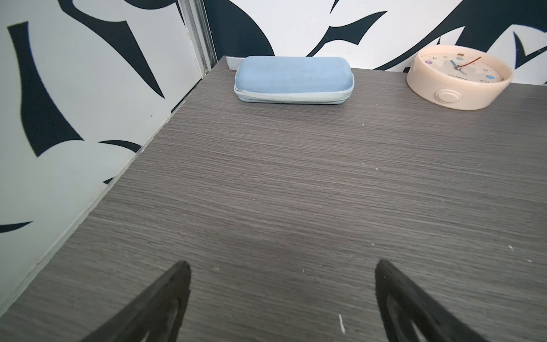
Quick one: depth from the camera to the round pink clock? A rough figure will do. 0.30 meters
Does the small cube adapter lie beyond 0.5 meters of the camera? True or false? I don't see any small cube adapter in this image.
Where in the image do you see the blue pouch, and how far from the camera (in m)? (293, 78), 0.28 meters
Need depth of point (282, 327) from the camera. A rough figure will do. 0.14 meters
